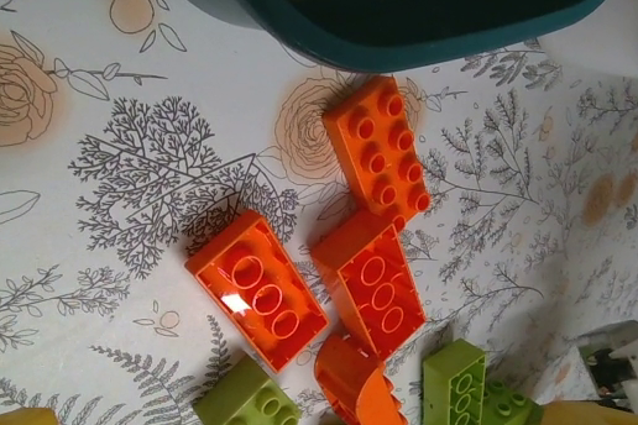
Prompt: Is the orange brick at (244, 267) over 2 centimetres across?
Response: yes

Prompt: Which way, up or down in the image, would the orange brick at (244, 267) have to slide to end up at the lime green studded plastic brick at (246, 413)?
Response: down

